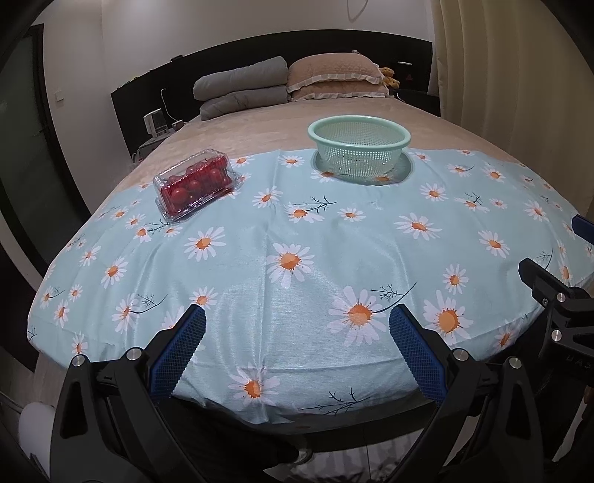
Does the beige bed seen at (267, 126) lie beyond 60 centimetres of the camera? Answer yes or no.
Yes

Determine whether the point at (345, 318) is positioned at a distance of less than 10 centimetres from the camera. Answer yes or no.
No

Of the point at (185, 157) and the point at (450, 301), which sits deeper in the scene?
The point at (185, 157)

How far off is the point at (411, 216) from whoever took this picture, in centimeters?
Roughly 31.0 centimetres

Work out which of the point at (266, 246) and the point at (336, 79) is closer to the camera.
The point at (266, 246)

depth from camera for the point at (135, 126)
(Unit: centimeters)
Roughly 158.5 centimetres

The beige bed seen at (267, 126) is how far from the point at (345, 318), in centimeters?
Roughly 76.7 centimetres

